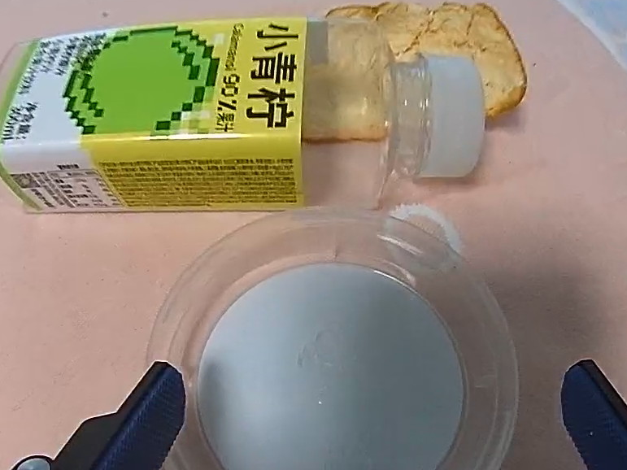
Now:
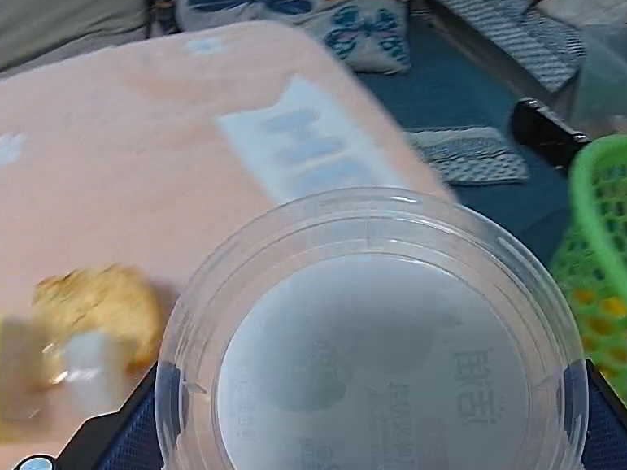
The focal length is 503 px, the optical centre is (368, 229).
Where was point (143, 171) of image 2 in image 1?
out of view
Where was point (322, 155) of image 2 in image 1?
out of view
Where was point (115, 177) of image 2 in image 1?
out of view
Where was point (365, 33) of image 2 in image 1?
out of view
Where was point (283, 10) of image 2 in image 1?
out of view
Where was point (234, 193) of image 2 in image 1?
out of view
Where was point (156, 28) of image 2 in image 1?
out of view
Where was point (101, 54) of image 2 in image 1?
out of view
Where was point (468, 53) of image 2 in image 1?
out of view
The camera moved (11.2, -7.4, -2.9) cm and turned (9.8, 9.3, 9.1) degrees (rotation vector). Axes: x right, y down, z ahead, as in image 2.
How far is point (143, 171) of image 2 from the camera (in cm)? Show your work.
Same point in image 1: out of view, so can't triangulate
Depth by eye ≈ 31.8 cm
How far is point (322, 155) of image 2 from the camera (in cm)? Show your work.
Same point in image 1: out of view, so can't triangulate
Depth by eye ≈ 34.6 cm
